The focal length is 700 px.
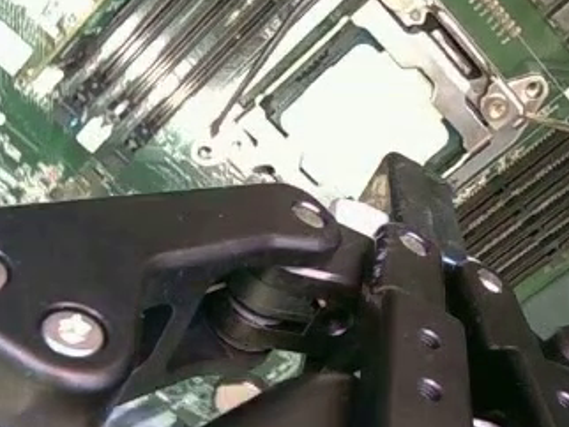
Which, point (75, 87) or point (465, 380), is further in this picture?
point (75, 87)

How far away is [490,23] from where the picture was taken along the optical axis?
0.212 m

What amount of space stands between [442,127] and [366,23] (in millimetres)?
41

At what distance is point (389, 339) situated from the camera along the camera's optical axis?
0.086 metres

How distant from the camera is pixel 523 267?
24.6 cm

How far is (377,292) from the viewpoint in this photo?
0.102 m

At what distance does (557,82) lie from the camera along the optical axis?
218mm

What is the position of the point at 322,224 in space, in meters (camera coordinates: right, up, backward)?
(0.006, -0.002, -0.115)

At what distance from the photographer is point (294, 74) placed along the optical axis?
0.729ft

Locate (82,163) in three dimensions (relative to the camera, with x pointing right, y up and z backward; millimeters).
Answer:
(-69, 17, -250)

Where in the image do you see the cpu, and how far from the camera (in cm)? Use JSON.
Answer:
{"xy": [363, 106], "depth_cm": 22.1}

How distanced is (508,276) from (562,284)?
0.066 feet

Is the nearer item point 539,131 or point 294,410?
point 294,410

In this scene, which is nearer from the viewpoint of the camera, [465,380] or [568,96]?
[465,380]

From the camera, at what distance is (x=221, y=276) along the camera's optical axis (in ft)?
0.328

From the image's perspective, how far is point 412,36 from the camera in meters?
0.211
